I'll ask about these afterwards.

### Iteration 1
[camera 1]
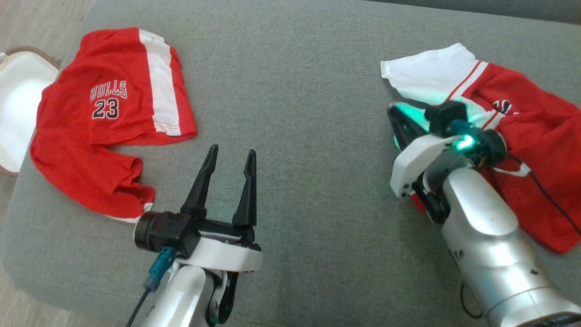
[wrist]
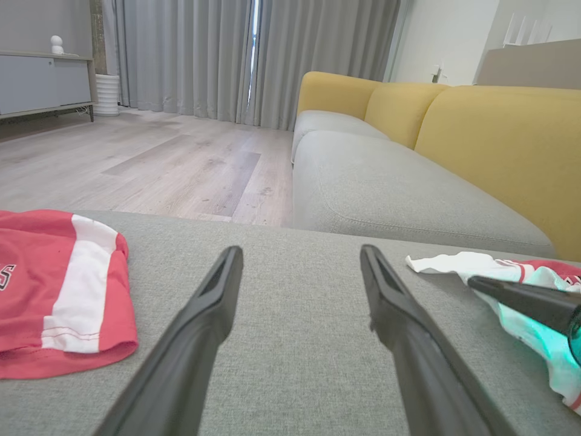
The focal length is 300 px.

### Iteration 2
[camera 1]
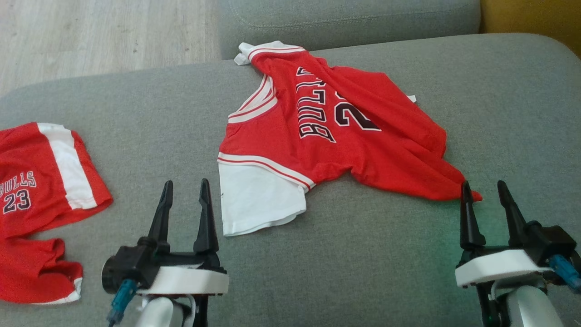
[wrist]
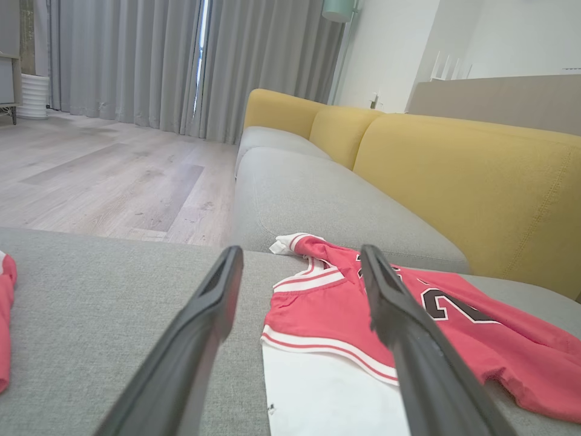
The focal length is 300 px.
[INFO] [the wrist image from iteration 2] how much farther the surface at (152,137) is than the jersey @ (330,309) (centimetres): 262
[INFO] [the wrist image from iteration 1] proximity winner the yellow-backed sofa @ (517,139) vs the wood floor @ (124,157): yellow-backed sofa
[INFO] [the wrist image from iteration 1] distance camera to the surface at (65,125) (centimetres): 231
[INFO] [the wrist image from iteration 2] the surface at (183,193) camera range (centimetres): 167
